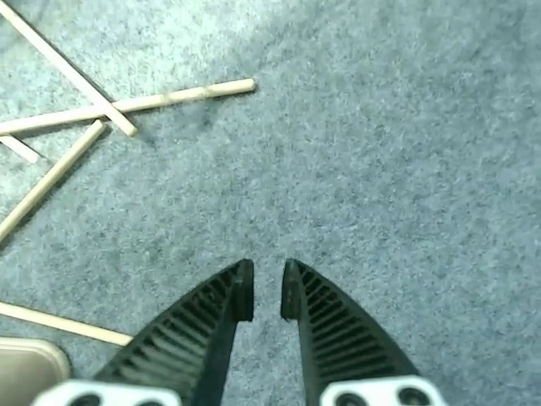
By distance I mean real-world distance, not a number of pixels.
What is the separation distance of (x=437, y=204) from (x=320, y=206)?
0.177 ft

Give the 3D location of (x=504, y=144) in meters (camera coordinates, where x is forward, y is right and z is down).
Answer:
(0.174, 0.102, -0.027)

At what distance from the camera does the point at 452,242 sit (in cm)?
17.7

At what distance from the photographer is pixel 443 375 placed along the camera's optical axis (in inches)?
6.97

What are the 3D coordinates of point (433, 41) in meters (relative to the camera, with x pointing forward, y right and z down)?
(0.179, 0.072, -0.076)

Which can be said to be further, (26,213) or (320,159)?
(26,213)

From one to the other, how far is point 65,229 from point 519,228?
0.741 ft

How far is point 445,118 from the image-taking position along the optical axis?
0.178m

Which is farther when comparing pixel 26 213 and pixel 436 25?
pixel 26 213

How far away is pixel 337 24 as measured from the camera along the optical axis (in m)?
0.186

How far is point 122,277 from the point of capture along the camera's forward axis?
201mm

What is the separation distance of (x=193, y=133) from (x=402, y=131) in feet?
0.339

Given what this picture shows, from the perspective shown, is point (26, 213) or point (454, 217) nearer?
point (454, 217)

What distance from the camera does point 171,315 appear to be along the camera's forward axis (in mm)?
99

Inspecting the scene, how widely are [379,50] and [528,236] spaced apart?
0.109 metres

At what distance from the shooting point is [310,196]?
186 millimetres

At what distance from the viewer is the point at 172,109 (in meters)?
0.197

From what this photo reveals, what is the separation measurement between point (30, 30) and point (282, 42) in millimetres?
141

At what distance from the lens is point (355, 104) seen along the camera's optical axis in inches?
7.24

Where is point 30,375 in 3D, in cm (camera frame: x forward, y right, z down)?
(19.4, -12.8, 8.8)

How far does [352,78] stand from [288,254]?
91 mm
